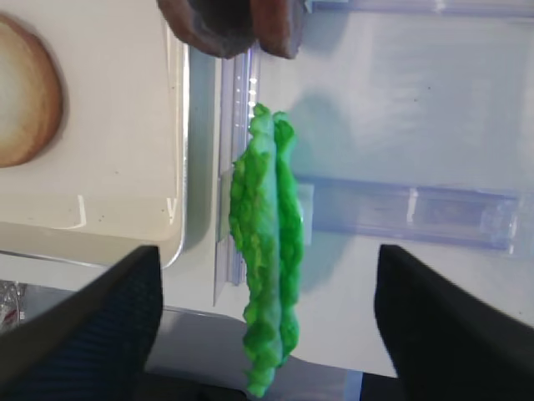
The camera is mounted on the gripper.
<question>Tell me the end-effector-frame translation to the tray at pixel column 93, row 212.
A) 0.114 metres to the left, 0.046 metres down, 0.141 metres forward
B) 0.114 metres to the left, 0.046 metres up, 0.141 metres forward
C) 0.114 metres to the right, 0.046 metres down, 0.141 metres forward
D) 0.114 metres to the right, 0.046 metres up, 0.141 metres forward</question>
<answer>A</answer>
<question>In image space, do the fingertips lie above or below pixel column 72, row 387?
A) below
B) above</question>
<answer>B</answer>
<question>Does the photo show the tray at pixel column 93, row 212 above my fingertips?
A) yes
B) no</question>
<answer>A</answer>
